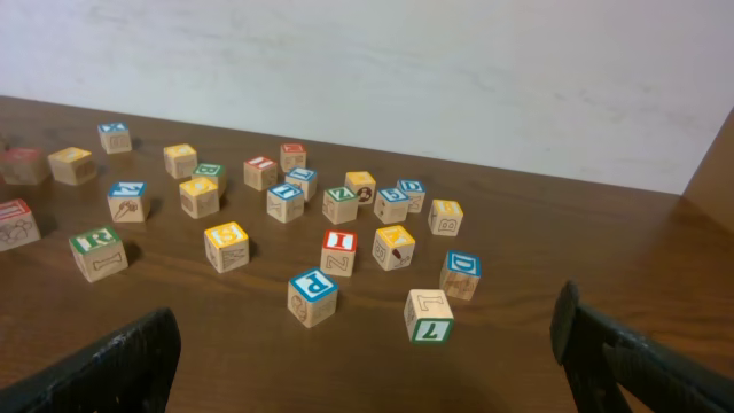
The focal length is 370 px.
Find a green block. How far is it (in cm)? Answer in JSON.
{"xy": [428, 316], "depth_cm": 28.4}
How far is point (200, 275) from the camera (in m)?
0.328
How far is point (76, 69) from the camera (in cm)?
57.2
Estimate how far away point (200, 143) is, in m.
0.549
